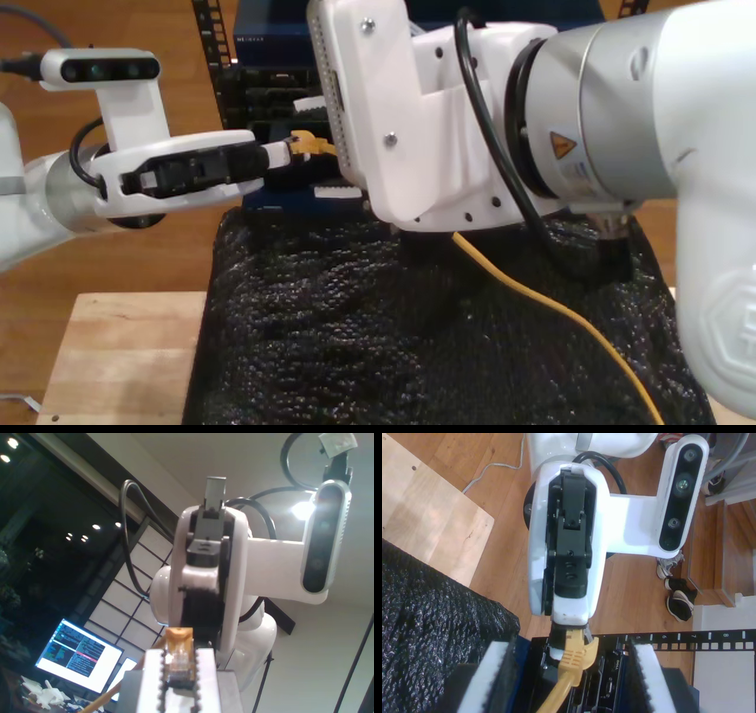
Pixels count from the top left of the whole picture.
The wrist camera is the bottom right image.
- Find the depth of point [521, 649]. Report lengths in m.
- around 0.682 metres
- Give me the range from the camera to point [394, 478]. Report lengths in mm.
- around 612 millimetres
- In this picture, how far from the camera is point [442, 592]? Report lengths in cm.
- around 51.5 centimetres
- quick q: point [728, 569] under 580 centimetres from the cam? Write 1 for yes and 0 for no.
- 1
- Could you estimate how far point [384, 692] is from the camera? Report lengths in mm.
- around 446 millimetres
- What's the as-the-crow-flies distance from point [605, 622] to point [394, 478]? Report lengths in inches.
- around 74.6 inches
